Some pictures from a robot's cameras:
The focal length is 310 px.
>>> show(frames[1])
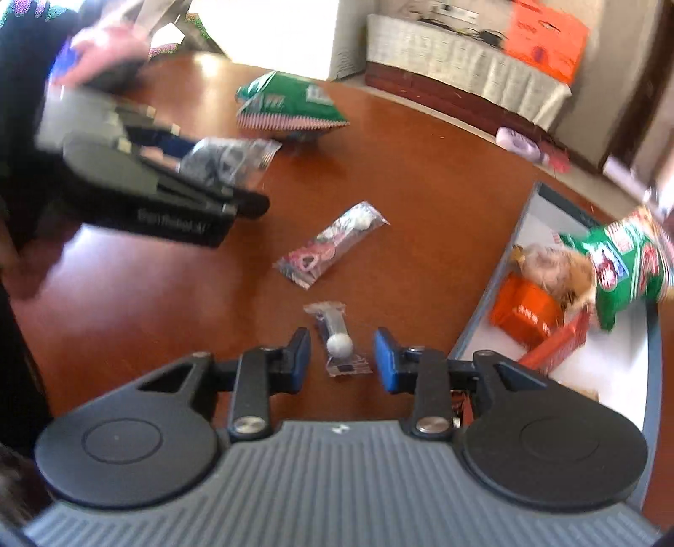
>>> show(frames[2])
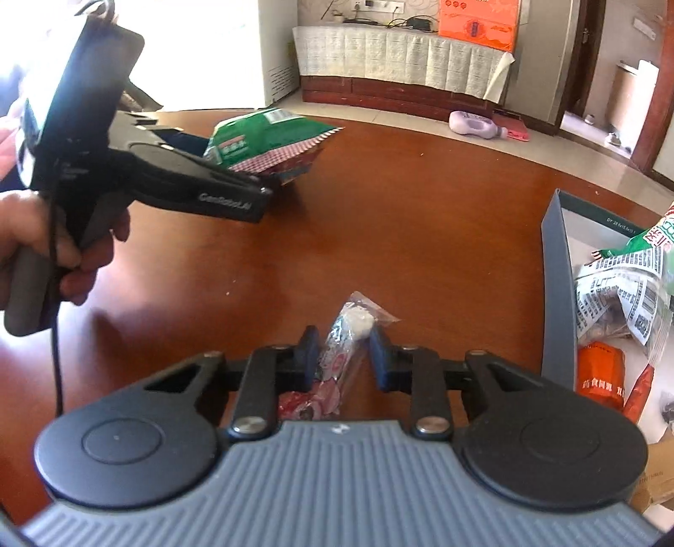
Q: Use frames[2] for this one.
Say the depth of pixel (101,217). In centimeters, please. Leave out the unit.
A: 14.0
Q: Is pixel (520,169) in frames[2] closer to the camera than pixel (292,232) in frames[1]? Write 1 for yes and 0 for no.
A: 0
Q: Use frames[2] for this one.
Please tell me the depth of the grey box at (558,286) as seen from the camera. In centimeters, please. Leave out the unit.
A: 16.4
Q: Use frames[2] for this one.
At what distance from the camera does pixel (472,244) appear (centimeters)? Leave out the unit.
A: 23.3
